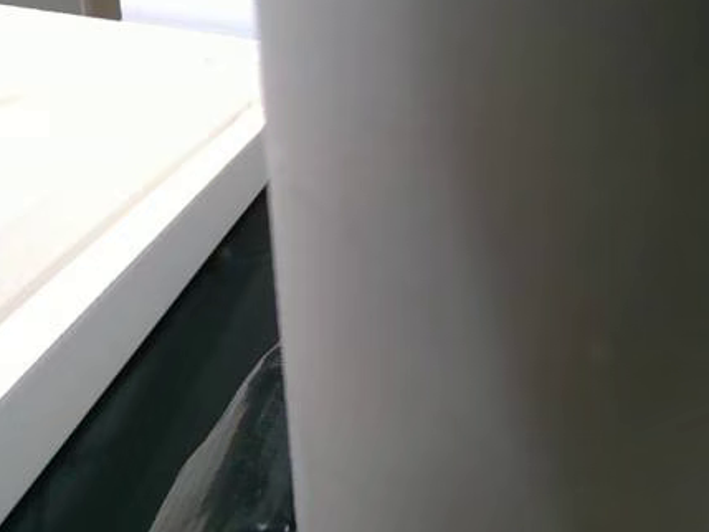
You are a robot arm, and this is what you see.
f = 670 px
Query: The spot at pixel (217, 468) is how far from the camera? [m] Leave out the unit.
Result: 0.068
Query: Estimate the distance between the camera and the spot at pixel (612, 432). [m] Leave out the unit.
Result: 0.054
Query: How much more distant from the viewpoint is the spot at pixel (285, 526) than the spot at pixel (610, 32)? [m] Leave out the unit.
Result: 0.020
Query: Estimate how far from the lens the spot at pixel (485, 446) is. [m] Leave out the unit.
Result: 0.058
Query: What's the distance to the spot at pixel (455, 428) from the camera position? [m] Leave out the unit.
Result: 0.059
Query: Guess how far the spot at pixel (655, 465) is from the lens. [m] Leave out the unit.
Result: 0.054
